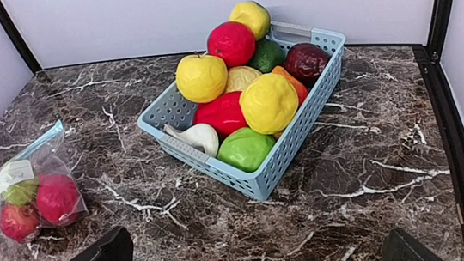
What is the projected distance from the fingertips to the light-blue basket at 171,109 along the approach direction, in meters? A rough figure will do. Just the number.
0.34
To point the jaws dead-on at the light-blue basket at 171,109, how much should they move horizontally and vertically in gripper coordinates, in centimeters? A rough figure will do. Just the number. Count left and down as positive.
(14, 12)
